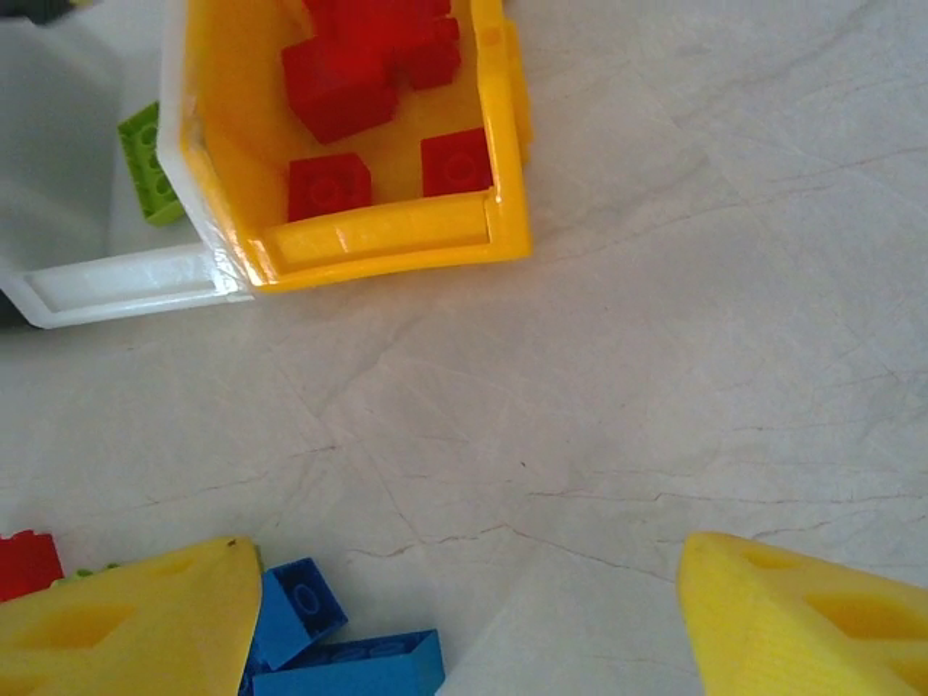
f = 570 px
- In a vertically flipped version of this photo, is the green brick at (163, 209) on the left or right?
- Left.
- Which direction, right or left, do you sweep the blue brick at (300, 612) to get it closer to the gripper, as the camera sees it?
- Right.
